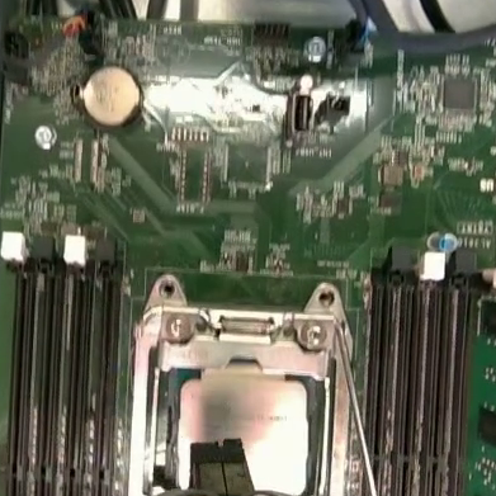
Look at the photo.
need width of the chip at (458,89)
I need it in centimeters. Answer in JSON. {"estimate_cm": 1.1}
